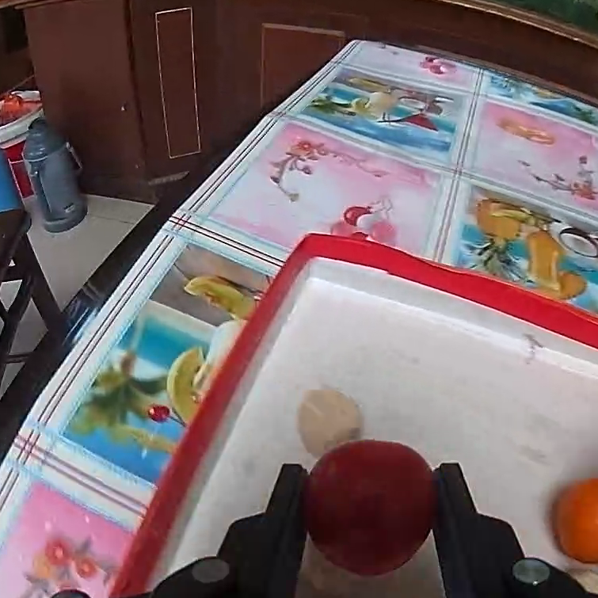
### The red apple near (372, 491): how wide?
Approx. 2.9 centimetres.

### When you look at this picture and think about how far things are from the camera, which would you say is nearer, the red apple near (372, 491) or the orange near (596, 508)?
The red apple.

